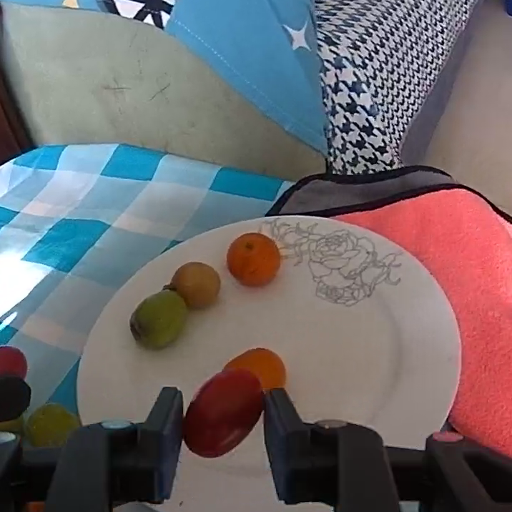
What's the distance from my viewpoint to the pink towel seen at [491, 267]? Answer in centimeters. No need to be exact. 27cm
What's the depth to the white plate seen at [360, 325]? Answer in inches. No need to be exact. 11in
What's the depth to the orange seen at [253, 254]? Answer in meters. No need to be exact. 0.31m
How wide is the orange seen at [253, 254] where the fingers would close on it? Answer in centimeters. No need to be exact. 3cm
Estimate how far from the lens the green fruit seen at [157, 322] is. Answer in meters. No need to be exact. 0.29m
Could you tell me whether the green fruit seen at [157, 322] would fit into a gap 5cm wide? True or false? true
